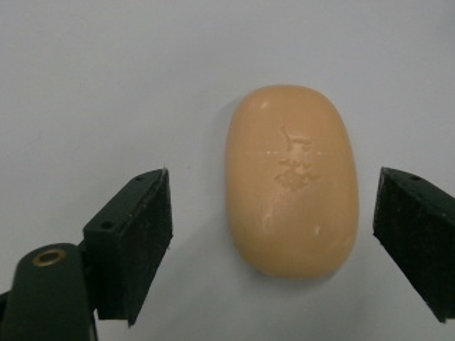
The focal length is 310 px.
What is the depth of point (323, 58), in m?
0.185
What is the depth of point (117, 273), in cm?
6.6
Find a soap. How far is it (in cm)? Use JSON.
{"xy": [290, 174], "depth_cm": 12.7}
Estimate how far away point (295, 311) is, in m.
0.129
